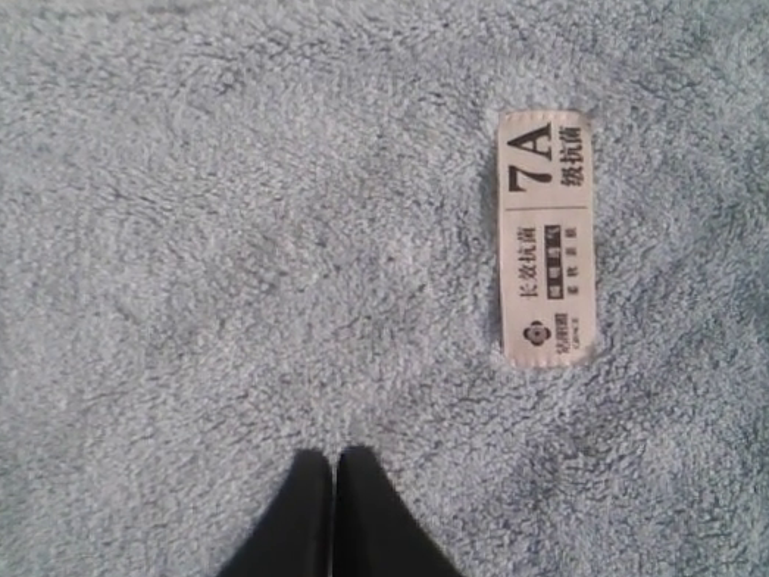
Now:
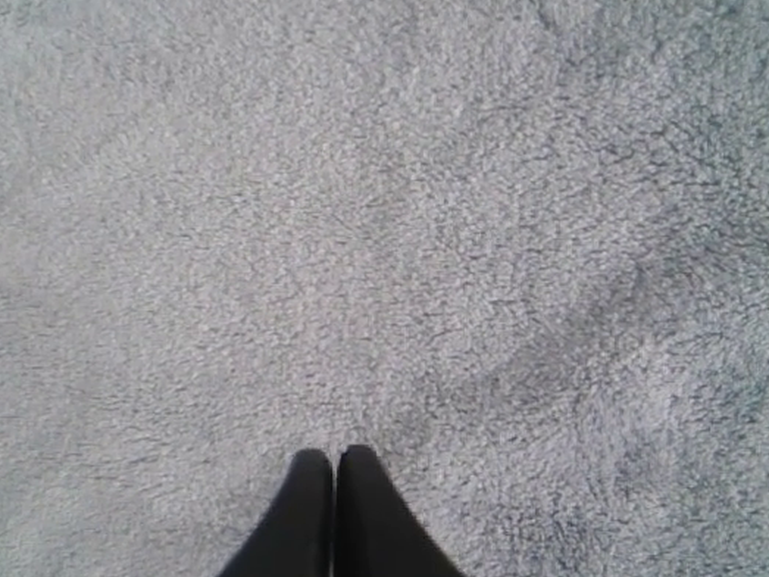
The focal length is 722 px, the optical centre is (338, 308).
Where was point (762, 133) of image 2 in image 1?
[322, 384]
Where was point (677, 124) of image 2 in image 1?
[254, 388]
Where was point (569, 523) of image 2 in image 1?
out of view
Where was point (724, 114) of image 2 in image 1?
[289, 373]
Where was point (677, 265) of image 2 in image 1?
hidden
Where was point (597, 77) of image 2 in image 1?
[178, 357]
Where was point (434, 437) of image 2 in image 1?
out of view
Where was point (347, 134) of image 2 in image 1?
out of view
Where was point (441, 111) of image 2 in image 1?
[46, 407]
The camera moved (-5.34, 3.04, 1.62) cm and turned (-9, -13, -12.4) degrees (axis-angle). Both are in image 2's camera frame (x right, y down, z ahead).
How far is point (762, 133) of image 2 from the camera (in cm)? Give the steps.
Match in image 1: (322, 384)
Lens distortion: small
Corrected for the turn = (322, 384) rotated by (9, 13, 12.4) degrees = (483, 284)
Shift in x = 483 - 762 = -279 px
Pixels from centre = 483 - 338 = 145 px
Depth = (focal length * move right - pixels from centre * move ahead) / shift = (722 * (-5.34) - 145 * 1.62) / (-279) = (-3855.48 - 234.9) / (-279) = -4090.38 / (-279) = 14.7 cm
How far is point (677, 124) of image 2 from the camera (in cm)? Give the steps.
Match in image 1: (254, 388)
Lens distortion: small
Corrected for the turn = (254, 388) rotated by (9, 13, 12.4) degrees = (415, 273)
Shift in x = 415 - 677 = -262 px
Pixels from centre = 415 - 338 = 77 px
Depth = (focal length * move right - pixels from centre * move ahead) / shift = (722 * (-5.34) - 77 * 1.62) / (-262) = (-3855.48 - 124.74) / (-262) = -3980.22 / (-262) = 15.2 cm
